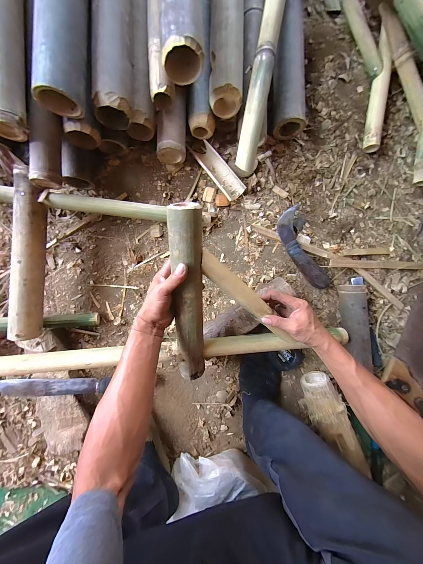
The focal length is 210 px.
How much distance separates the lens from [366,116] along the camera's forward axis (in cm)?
54.5

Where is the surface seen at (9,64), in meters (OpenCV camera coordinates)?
(-0.331, -0.357, 0.344)

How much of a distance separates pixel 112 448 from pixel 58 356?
0.713ft

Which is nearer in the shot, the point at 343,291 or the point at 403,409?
the point at 403,409

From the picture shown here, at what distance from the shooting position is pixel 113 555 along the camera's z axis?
20.1 cm

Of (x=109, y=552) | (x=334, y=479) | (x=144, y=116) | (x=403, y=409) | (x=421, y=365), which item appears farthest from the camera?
(x=421, y=365)

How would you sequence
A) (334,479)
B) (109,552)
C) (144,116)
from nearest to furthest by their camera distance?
(109,552), (334,479), (144,116)

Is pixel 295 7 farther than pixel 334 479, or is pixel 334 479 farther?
pixel 295 7

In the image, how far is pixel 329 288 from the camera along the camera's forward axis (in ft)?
1.845

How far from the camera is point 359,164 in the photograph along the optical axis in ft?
1.849

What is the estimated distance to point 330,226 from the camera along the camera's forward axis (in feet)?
1.843

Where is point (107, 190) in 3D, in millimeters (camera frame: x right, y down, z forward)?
(-262, -232, 531)

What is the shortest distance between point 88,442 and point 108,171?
0.546m

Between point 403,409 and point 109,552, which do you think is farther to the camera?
point 403,409

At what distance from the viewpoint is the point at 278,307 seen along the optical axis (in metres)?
0.484

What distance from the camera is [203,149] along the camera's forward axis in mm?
535

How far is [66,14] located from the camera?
1.112ft

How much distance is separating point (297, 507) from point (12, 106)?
724 millimetres

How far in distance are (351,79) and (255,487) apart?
1.021 metres

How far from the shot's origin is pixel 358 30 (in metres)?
0.509

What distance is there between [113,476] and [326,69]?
0.948 m

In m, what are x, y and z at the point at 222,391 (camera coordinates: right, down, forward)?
(0.028, 0.287, 0.552)

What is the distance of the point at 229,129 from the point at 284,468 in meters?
0.692
